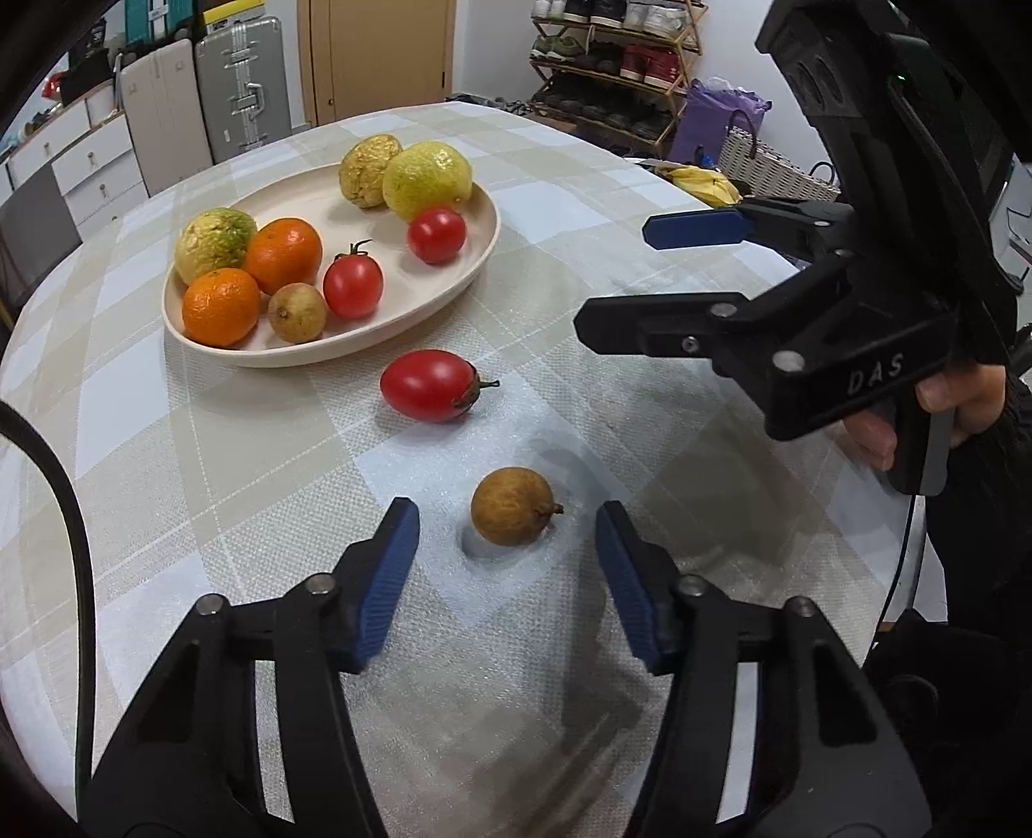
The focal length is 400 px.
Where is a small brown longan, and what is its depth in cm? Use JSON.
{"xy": [512, 506], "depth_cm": 11.1}
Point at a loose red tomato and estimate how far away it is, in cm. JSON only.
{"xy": [429, 385], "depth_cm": 13.1}
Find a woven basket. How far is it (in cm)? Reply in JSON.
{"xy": [767, 167], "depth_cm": 66.6}
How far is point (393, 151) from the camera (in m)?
0.208
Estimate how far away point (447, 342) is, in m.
0.174
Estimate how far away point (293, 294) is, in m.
0.145
